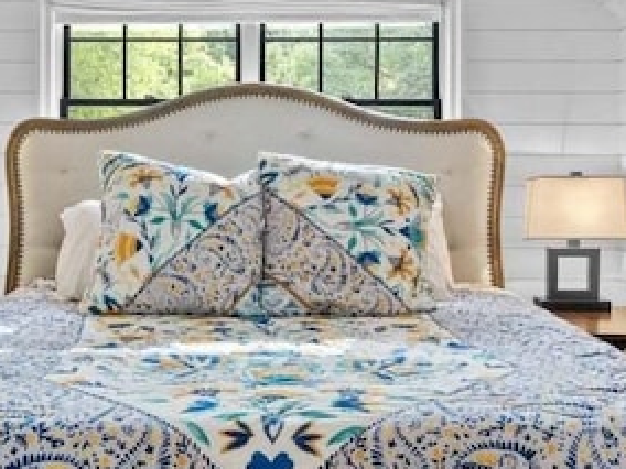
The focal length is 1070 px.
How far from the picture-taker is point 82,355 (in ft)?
8.05

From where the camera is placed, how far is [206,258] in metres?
3.14

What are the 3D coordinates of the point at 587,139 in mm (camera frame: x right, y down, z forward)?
(1086, -379, 4283)

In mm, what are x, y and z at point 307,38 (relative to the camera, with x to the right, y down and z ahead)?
(-24, -810, 4373)

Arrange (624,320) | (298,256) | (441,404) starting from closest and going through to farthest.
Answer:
1. (441,404)
2. (298,256)
3. (624,320)

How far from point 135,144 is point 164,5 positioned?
0.62 metres

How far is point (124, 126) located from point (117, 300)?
3.60ft

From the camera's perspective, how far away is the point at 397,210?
3303 millimetres

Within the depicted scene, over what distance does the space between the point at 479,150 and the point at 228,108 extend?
38.0 inches

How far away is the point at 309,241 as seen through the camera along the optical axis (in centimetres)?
321

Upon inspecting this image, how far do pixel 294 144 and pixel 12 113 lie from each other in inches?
45.2

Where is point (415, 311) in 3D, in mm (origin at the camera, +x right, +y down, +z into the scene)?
(302, 227, 3201)

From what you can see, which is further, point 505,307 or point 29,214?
point 29,214

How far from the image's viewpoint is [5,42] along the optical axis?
4.18m

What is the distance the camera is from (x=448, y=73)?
14.1 ft

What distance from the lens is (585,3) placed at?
13.9 ft

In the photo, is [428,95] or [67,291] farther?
[428,95]

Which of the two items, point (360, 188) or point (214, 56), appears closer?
point (360, 188)

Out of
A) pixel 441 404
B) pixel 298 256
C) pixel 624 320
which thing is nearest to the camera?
pixel 441 404

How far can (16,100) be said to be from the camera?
13.8 ft

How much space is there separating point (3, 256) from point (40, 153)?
1.66ft

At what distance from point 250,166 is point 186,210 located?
0.84m

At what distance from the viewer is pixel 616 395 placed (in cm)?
207
